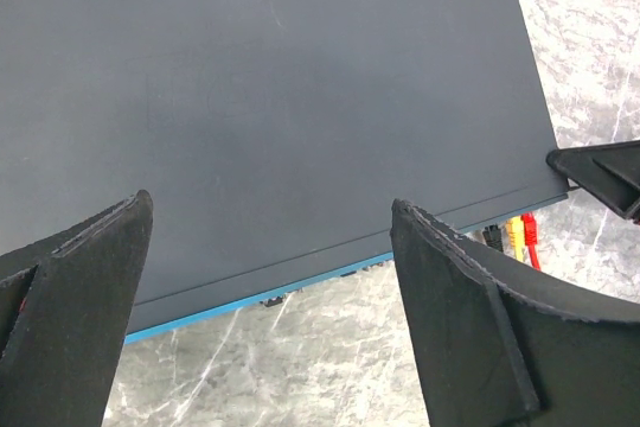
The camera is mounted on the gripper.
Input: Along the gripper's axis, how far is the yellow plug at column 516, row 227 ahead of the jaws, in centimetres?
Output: Approximately 12.7 cm.
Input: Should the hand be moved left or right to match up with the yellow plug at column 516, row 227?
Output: Right.
